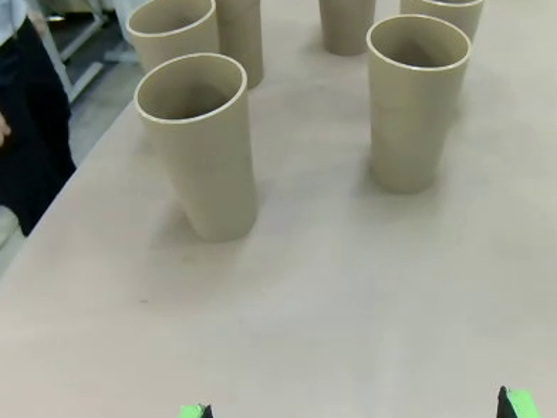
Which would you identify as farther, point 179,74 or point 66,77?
point 66,77

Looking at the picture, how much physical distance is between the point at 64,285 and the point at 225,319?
0.169 metres

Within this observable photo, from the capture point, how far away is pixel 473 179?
0.512 meters

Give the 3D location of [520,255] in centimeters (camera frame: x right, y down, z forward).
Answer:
(22.8, 4.1, 44.8)

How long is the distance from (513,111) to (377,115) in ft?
0.770

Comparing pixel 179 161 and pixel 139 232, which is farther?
pixel 139 232

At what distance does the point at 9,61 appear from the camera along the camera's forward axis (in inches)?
31.79

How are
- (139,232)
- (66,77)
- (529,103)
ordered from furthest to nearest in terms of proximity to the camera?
(66,77) > (529,103) > (139,232)

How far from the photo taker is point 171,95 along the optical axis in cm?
42.5

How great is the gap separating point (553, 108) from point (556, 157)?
92mm

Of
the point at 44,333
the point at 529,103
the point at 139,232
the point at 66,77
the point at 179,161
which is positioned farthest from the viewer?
the point at 66,77

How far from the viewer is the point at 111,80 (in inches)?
88.51

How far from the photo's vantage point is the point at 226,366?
0.407 meters

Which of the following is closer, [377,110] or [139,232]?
[377,110]

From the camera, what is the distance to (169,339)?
1.398 feet

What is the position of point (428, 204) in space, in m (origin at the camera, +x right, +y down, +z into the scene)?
(0.148, -0.006, 0.496)

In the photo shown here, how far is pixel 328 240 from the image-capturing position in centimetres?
47.7

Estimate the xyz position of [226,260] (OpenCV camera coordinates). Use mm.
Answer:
(-48, 47, 473)

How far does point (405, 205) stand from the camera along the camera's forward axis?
0.497 metres

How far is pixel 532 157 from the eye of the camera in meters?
0.527

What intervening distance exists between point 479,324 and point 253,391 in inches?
7.82

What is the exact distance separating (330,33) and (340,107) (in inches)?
4.89

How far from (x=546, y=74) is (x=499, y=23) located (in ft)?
0.437
